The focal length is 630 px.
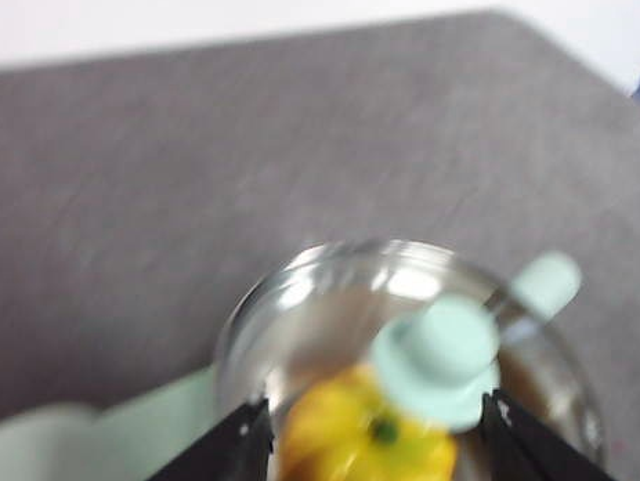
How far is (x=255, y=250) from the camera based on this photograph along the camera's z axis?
47.4cm

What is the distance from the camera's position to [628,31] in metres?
1.195

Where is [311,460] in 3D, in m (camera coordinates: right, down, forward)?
(-0.003, 0.091, 0.257)

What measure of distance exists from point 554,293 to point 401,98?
15.19 inches

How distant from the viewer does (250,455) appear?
0.349 feet

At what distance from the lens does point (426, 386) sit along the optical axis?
221mm

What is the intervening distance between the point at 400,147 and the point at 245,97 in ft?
0.503

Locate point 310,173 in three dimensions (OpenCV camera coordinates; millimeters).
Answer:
(-8, -58, 549)

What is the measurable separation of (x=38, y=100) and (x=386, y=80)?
0.338m

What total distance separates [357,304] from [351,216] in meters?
0.235

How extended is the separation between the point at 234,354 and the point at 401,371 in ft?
0.217

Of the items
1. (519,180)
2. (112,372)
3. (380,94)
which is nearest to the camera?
(112,372)

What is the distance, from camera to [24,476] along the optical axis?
24.9cm

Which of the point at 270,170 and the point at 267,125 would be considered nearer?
the point at 270,170

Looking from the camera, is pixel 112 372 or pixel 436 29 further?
pixel 436 29

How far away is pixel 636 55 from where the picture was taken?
1294mm

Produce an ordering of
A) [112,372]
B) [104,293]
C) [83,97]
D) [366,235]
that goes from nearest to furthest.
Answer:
[112,372] < [104,293] < [366,235] < [83,97]

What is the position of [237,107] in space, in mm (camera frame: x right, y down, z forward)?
(-75, -122, 592)

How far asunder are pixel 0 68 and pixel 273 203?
0.258 meters

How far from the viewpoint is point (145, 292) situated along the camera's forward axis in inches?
16.83

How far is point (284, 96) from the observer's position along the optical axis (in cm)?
62.2

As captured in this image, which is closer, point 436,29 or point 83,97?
point 83,97

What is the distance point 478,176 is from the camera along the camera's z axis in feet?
1.970
